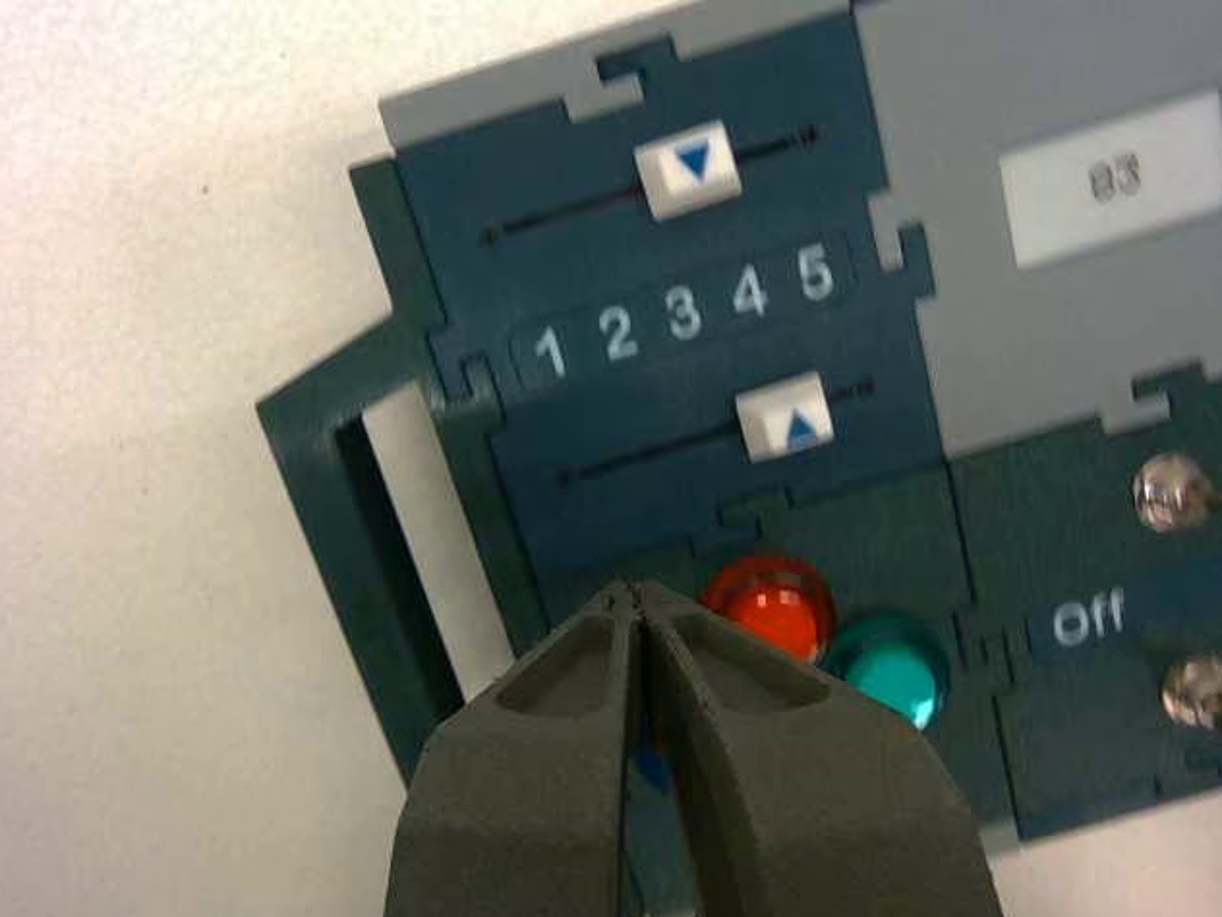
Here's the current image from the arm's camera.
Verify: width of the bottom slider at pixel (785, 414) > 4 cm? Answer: No
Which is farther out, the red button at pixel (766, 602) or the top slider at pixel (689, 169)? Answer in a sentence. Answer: Between the red button at pixel (766, 602) and the top slider at pixel (689, 169), the object deeper in the scene is the red button.
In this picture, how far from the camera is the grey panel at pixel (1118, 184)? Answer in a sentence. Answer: From where the picture was taken, the grey panel at pixel (1118, 184) is about 18.2 cm away.
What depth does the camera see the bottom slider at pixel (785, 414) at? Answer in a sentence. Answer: The camera sees the bottom slider at pixel (785, 414) at a depth of 18.2 cm.
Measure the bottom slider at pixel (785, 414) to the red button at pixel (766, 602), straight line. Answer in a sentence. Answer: The red button at pixel (766, 602) lies at a distance from the bottom slider at pixel (785, 414) of about 4.3 cm.
